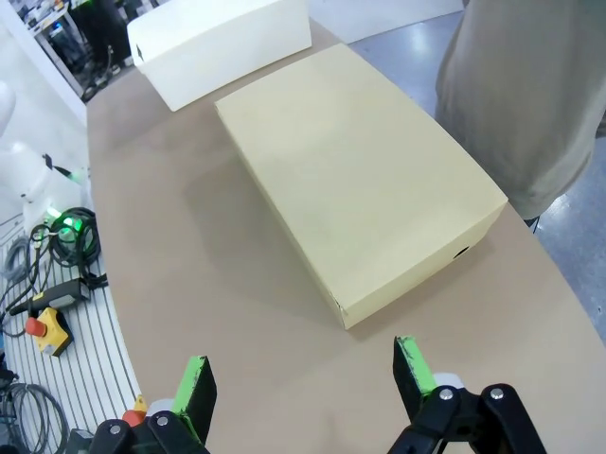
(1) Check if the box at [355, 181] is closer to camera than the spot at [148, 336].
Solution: Yes.
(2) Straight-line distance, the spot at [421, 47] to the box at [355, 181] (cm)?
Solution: Approx. 181.5 cm.
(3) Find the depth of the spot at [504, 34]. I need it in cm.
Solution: Approx. 37.4 cm.
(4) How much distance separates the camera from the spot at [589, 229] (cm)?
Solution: Approx. 103.7 cm.
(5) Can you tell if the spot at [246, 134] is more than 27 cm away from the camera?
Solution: Yes.
